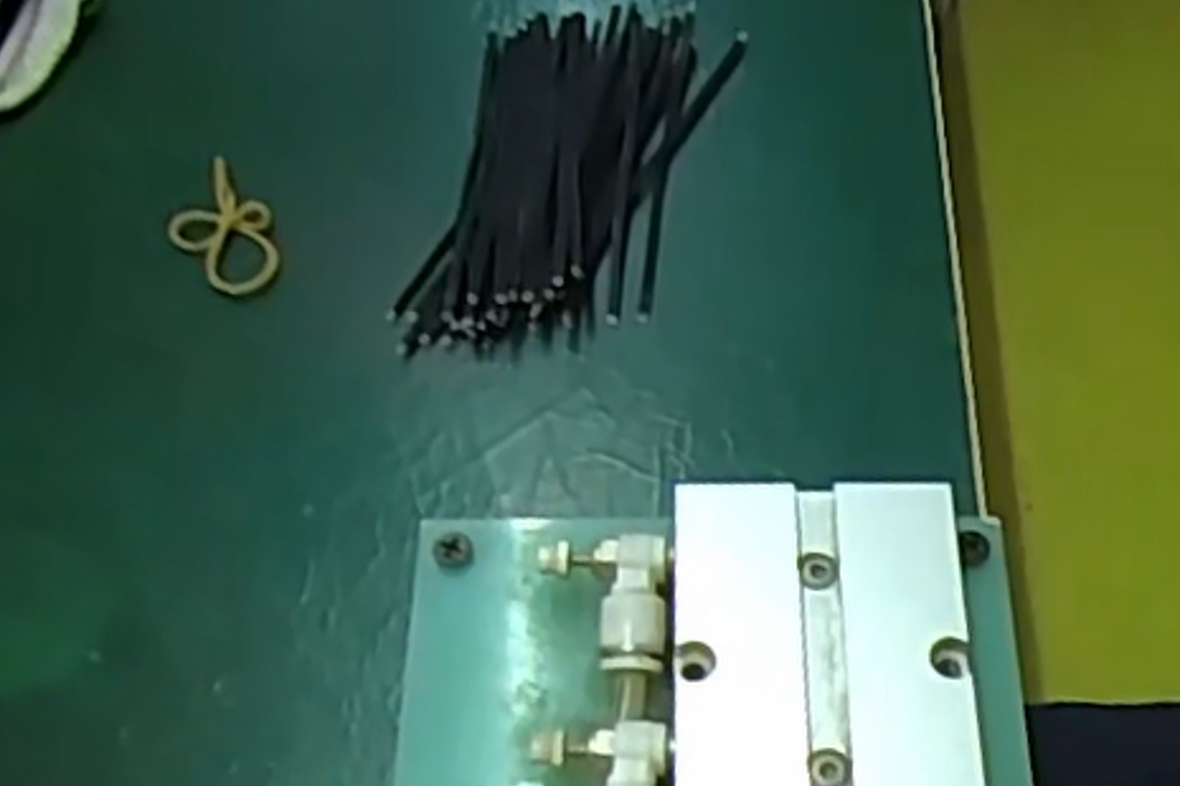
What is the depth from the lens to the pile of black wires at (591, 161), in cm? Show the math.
Edge pixels: (623, 7), (501, 349)
Physical span across the line of sight: about 8.9 cm
Span in the image = sqrt((623 - 501)^2 + (349 - 7)^2) = 363 px
Focal length: about 1430 px
Distance from the camera = focal length * physical span / span in the image = 1430 * 8.9 / 363 = 35.1 cm
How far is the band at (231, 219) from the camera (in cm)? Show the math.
Edge pixels: (216, 156), (248, 297)
Physical span across the line of sight: about 3.5 cm
Span in the image = sqrt((248 - 216)^2 + (297 - 156)^2) = 145 px
Distance from the camera = focal length * physical span / span in the image = 1430 * 3.5 / 145 = 34.5 cm
